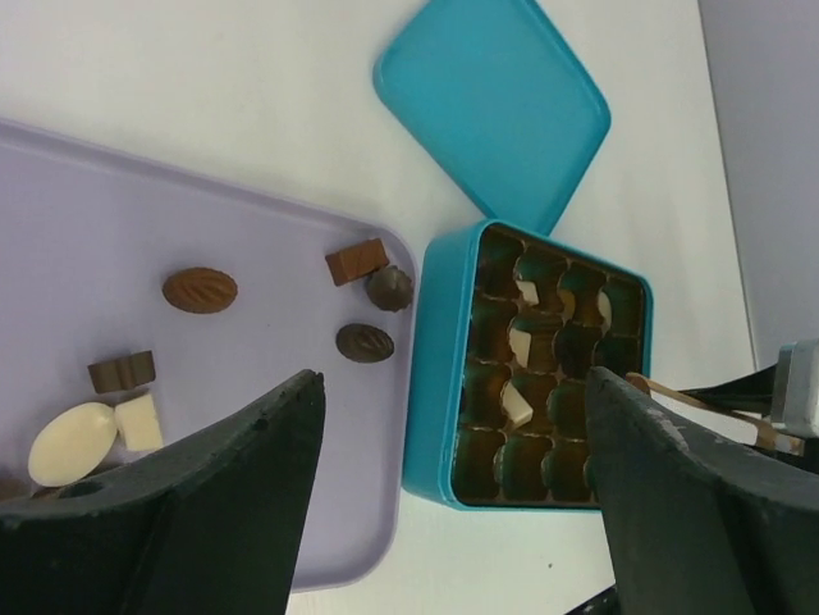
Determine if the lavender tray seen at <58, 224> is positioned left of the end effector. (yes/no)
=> Yes.
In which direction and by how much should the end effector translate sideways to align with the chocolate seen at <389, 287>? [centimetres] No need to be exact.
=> Left: 4 cm.
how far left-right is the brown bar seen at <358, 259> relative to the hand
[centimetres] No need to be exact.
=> Left: 6 cm.
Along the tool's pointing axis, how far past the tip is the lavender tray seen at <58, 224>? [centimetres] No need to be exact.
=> 12 cm.
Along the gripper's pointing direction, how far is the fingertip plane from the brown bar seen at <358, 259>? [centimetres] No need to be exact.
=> 16 cm.
